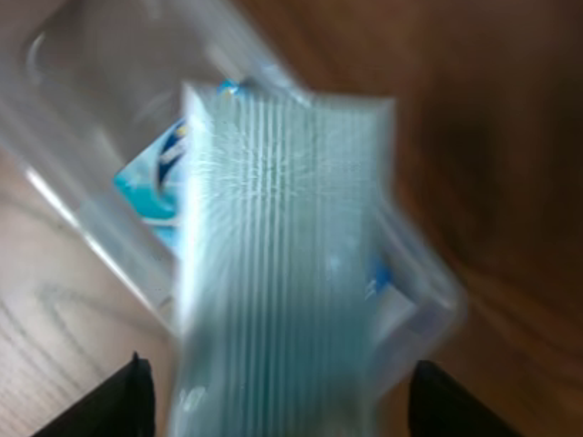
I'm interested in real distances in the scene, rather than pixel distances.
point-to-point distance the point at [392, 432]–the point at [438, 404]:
0.318 m.
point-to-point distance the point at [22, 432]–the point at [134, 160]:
0.226 m.
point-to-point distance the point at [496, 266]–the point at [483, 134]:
0.101 m.
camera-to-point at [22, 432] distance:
0.336 m.
